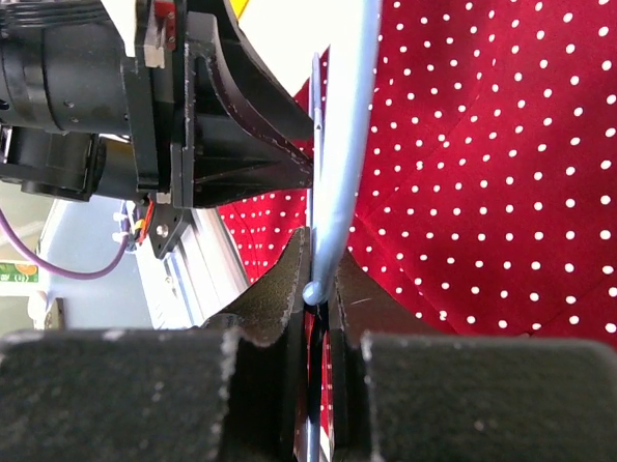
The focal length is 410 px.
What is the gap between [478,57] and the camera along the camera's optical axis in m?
0.234

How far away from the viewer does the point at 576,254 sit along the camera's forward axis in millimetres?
179

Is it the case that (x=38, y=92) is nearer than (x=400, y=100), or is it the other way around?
(x=38, y=92)

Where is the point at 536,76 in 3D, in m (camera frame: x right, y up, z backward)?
(0.114, 0.078, -0.204)

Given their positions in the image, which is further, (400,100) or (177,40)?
(400,100)

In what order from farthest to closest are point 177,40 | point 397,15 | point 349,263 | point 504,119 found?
point 397,15, point 504,119, point 177,40, point 349,263

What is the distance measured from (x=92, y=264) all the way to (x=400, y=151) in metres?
0.493

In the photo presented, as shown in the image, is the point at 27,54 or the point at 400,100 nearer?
the point at 27,54

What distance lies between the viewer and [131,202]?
46.4 centimetres

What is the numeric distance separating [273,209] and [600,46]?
0.736 feet

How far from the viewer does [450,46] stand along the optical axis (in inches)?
9.69

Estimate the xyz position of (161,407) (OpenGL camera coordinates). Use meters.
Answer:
(-0.013, -0.015, -0.035)

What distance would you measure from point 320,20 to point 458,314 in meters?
0.268

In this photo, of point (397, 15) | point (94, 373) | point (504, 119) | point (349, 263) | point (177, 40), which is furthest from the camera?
point (397, 15)

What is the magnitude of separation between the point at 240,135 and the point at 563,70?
158mm

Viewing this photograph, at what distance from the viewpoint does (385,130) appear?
0.269m

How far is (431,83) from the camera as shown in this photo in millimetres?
252

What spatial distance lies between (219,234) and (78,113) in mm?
196

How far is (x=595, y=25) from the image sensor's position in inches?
7.39

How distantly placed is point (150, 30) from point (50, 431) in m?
0.160

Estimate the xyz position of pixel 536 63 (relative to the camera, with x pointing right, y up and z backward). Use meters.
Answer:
(0.114, 0.084, -0.205)

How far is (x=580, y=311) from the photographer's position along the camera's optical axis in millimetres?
174

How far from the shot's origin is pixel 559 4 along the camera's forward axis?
201mm
